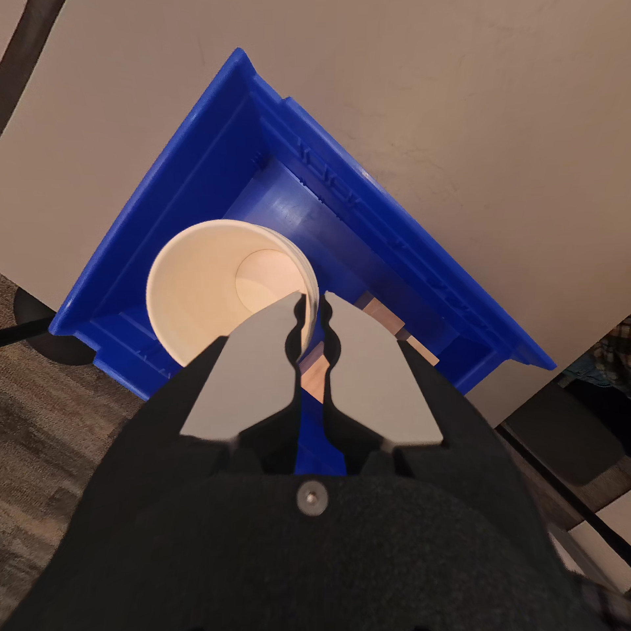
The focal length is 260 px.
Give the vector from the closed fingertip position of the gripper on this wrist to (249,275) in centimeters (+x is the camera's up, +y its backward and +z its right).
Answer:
(1.7, -3.5, -4.3)

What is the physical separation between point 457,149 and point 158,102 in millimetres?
272

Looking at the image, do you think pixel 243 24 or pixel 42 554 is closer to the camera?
pixel 243 24

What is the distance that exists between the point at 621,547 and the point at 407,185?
3.155ft

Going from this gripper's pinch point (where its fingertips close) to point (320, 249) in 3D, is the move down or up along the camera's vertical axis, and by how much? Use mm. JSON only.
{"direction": "up", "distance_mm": 55}

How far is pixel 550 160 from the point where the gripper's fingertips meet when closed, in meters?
0.274

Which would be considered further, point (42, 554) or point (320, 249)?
point (42, 554)

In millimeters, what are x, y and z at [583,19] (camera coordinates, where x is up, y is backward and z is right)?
(244, -218, 220)

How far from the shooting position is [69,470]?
4.130 ft

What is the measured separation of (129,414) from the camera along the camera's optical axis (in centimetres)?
118.2

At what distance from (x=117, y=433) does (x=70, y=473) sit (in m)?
0.347

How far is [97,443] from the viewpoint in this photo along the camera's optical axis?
1221 millimetres

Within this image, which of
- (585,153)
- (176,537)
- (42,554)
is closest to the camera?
(176,537)

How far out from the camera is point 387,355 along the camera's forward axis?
88 mm

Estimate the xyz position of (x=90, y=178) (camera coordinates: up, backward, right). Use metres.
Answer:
(0.129, -0.250, -0.213)

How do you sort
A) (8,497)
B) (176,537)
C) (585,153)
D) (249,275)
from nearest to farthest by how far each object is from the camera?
1. (176,537)
2. (249,275)
3. (585,153)
4. (8,497)

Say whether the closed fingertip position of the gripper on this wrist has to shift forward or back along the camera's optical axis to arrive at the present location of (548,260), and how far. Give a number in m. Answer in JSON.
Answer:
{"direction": "forward", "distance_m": 0.122}

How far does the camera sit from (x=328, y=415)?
7.4cm

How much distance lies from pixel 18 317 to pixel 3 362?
0.323 meters

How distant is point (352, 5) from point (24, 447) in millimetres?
1918

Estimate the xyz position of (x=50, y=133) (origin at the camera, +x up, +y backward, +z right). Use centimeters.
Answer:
(16.6, -24.1, -24.1)

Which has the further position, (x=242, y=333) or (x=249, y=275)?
(x=249, y=275)

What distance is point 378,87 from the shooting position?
231 millimetres

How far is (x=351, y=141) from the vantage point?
0.793ft

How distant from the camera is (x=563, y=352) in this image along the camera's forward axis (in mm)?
289

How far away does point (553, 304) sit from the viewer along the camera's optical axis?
0.276 m

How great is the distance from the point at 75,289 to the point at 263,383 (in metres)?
0.173
